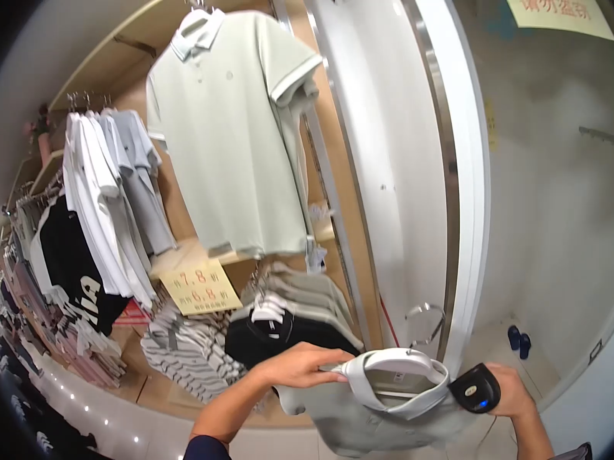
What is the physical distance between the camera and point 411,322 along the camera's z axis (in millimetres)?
1304

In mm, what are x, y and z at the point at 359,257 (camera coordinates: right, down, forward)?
(247, 130, 1087)

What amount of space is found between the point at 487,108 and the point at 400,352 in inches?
50.31

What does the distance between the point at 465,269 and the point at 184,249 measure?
1.060 m

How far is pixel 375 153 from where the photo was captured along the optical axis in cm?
97.9

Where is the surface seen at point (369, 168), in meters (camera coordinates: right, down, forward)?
(0.285, -0.281, 1.028)

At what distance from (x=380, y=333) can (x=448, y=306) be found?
737 millimetres

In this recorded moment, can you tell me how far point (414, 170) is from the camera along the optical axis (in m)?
0.921

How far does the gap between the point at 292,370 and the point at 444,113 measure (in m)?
0.618

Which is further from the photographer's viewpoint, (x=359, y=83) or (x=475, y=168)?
(x=359, y=83)

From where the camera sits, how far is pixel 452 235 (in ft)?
1.882

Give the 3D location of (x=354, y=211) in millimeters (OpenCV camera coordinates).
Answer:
(198, -76, 978)

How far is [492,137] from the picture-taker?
36.16 inches

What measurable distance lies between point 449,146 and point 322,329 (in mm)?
717

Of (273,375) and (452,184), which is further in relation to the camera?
(452,184)

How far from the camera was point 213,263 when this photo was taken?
746 mm

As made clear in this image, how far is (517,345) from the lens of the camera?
1.179 metres

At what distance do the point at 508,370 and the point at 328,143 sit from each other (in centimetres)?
90.6

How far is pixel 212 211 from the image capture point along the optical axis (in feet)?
2.104

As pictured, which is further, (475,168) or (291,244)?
(291,244)

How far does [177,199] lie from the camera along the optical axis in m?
0.999

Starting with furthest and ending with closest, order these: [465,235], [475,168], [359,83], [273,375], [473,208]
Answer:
[359,83]
[465,235]
[473,208]
[475,168]
[273,375]

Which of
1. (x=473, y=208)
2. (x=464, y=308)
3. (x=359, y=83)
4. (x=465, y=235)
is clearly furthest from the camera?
(x=359, y=83)
